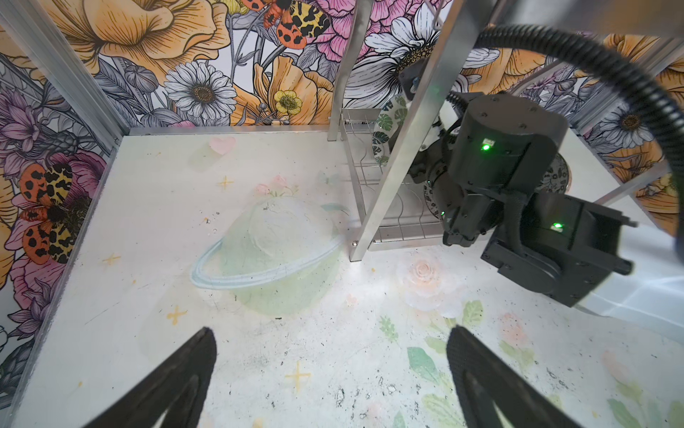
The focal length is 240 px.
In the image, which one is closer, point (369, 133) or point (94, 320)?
point (94, 320)

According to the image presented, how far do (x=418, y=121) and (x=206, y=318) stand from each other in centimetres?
35.5

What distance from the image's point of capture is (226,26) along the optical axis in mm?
398

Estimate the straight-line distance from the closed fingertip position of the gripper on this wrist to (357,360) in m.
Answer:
0.283

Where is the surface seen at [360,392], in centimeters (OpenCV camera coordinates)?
(3.5, 22.8, 31.4)

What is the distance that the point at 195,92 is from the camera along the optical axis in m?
0.480

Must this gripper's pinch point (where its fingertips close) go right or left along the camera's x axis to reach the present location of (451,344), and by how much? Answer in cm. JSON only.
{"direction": "right", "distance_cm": 4.9}

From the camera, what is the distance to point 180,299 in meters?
0.345

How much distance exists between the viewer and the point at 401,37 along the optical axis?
454 mm

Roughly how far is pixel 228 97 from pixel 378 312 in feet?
1.580

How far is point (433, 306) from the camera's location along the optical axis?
380mm

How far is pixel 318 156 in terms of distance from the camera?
1.683ft

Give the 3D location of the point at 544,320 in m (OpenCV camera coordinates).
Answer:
(0.343, 0.174, 0.389)

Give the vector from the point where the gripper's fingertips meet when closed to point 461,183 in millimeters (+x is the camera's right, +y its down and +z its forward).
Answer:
(111, -69, 112)

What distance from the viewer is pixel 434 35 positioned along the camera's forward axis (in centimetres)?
45.8

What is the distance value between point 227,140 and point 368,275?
0.384m

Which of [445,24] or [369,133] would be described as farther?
[369,133]

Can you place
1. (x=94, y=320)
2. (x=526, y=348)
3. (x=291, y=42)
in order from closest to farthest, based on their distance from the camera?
(x=94, y=320), (x=526, y=348), (x=291, y=42)

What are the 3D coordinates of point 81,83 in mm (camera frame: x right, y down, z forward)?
(-440, -199, 417)

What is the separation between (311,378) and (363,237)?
0.187 m

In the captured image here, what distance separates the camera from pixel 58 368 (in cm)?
29.2

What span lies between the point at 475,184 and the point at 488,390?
6.30 inches

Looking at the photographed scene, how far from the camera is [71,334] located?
0.311 metres

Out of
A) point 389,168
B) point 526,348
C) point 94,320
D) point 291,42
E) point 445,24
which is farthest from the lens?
point 291,42

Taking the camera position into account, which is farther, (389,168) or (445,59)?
(389,168)

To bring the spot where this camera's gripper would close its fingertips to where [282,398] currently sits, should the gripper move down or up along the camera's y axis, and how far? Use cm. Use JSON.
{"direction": "down", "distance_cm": 17.5}

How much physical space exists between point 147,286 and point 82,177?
257 millimetres
